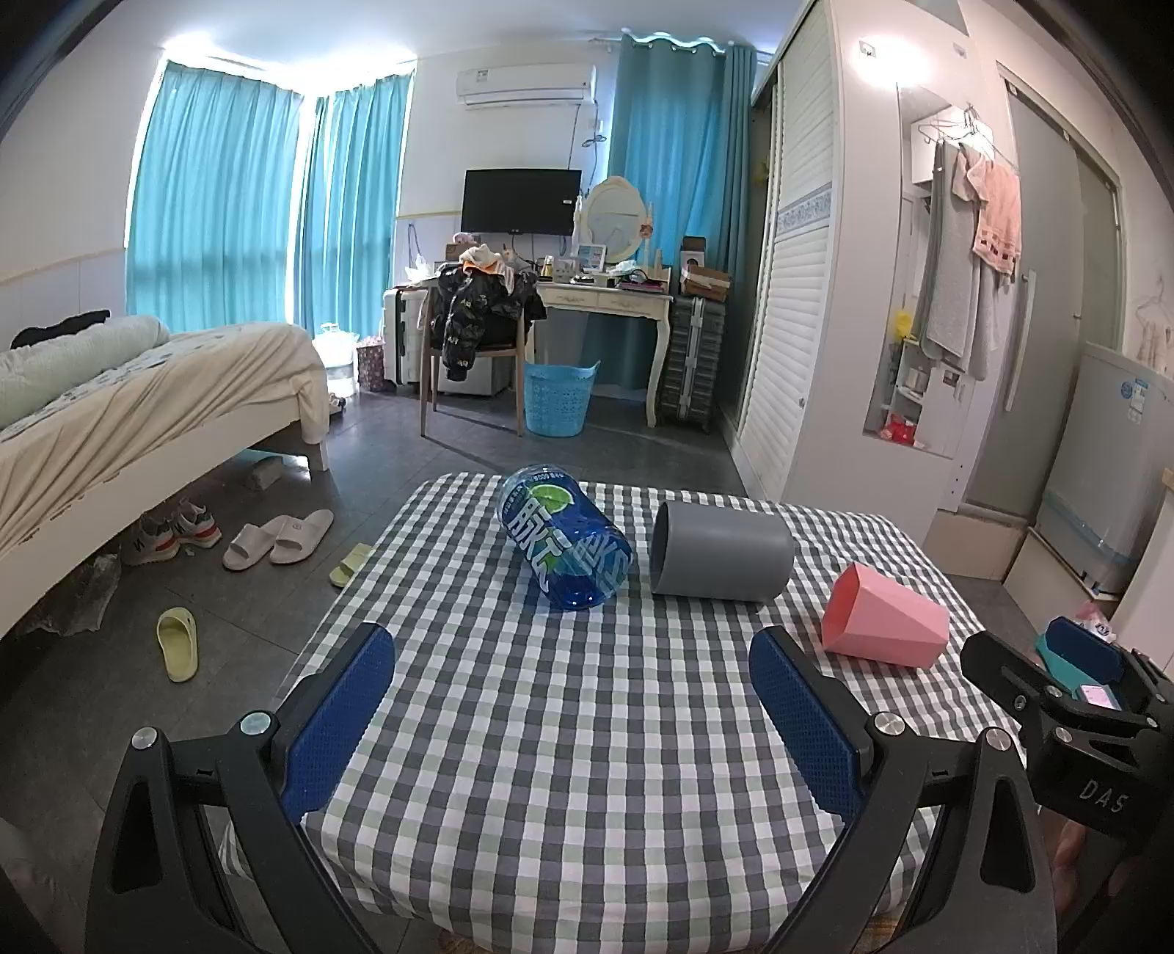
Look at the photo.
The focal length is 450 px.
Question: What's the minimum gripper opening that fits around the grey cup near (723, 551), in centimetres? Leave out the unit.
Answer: 7.1

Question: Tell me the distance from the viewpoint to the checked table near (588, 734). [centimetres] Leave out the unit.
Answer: 22.4

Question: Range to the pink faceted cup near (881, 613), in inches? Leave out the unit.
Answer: 9.9

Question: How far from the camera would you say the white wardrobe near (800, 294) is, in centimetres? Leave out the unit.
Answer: 123.8

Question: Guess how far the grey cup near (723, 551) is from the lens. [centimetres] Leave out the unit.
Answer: 31.6

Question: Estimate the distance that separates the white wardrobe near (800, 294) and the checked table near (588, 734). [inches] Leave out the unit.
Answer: 59.2

